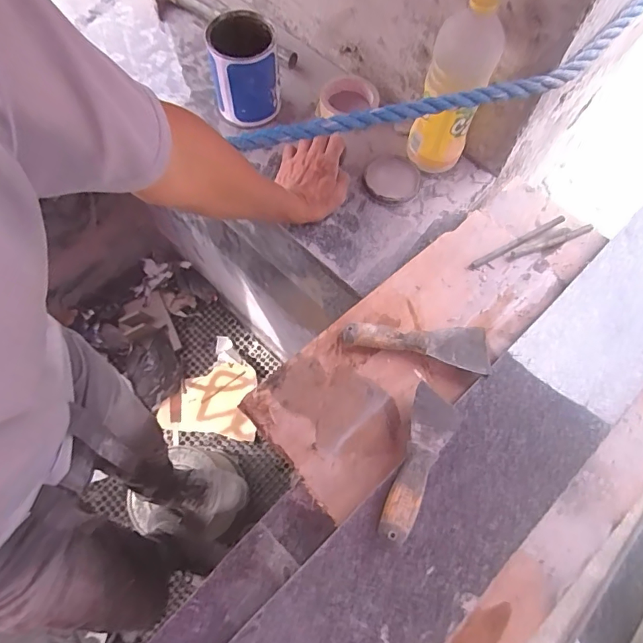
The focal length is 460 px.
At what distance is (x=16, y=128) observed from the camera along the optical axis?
0.803 feet

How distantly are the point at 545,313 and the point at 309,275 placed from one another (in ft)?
1.148

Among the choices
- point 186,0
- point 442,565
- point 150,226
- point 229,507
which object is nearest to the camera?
point 442,565

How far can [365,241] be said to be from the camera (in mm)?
674

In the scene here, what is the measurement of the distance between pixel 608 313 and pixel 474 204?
24.7 centimetres

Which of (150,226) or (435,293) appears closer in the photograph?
(435,293)

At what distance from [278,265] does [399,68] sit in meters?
0.367

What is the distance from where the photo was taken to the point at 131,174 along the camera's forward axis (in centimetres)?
32.0

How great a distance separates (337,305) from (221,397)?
1.133 meters

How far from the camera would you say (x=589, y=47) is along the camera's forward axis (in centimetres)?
57.1

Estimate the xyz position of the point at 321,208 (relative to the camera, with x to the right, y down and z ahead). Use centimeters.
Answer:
(0.0, -16.1, 65.6)

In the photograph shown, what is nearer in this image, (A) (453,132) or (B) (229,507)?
(A) (453,132)

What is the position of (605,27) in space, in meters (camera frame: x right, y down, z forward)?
(0.353, -0.365, 0.572)

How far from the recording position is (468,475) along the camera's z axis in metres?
0.511

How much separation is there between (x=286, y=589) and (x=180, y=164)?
0.414 m

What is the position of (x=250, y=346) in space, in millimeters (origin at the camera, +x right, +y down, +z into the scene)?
(-281, 101, 1822)

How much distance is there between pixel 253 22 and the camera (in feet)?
2.238

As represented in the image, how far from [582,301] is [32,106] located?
0.618 m

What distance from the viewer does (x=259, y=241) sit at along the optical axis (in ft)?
2.581

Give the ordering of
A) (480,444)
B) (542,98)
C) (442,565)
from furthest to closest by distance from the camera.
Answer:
(542,98) → (480,444) → (442,565)

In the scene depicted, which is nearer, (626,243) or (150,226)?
(626,243)

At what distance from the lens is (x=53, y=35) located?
0.233 meters

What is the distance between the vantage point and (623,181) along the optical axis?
1398 mm
